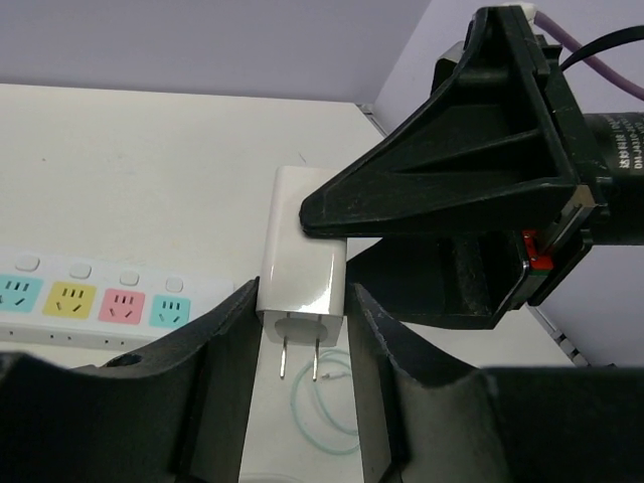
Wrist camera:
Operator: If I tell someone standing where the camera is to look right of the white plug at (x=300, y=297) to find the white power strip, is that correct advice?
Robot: no
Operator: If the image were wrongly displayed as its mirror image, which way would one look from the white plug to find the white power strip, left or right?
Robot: right
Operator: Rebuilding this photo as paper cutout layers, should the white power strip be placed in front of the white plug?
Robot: no
